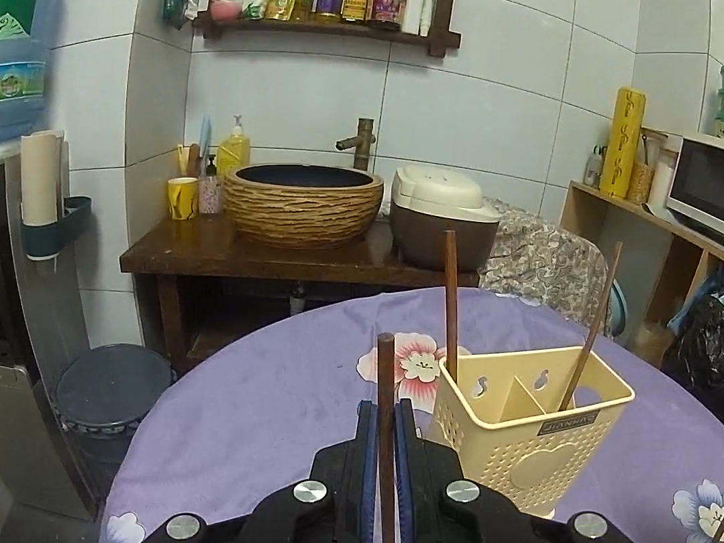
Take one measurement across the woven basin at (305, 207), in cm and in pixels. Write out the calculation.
Actual size ≈ 35.4 cm
Edges: (223, 205), (380, 205)
Size in pixels = 380 - 223 = 157 px
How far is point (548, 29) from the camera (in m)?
1.039
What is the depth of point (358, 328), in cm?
58.7
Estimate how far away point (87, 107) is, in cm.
62.7
